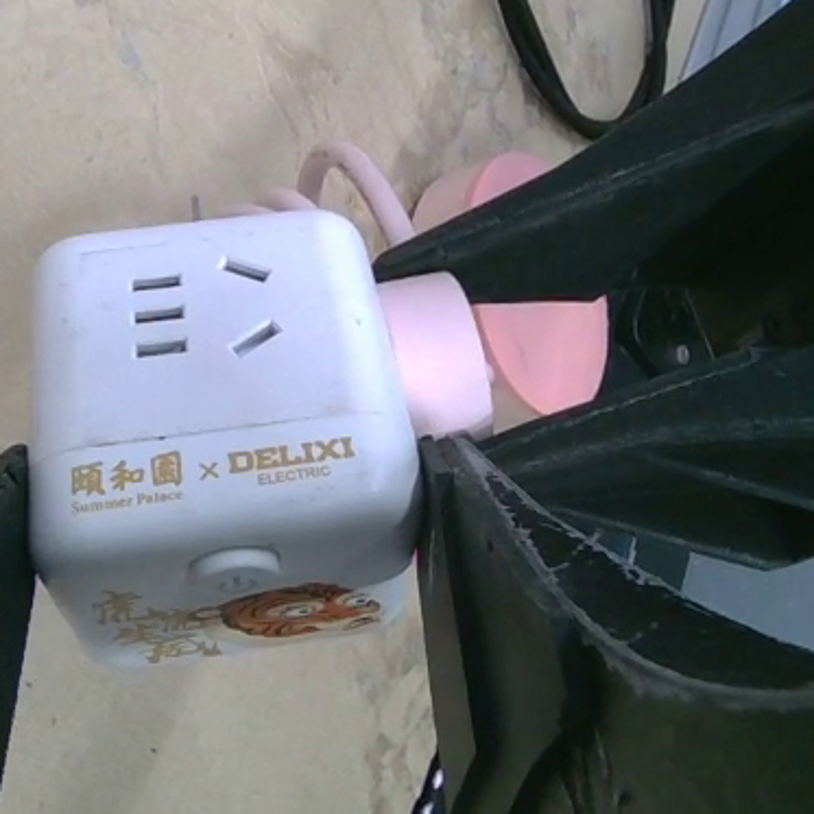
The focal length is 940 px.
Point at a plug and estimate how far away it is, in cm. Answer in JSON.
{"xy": [225, 503], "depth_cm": 12.8}
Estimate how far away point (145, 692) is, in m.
0.257
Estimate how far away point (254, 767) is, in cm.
27.8
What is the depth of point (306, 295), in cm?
14.5
